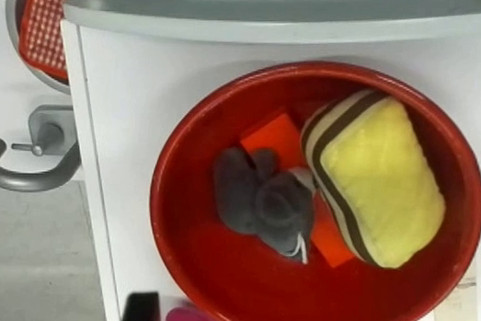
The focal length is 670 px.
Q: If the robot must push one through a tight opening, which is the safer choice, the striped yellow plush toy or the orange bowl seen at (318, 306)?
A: The striped yellow plush toy.
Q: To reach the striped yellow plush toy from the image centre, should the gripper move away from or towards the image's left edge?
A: Away from.
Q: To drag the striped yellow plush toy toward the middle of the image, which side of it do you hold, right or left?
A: Left.
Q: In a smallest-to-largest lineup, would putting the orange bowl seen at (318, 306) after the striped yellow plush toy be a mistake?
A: No.
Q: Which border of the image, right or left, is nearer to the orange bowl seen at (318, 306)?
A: Right.
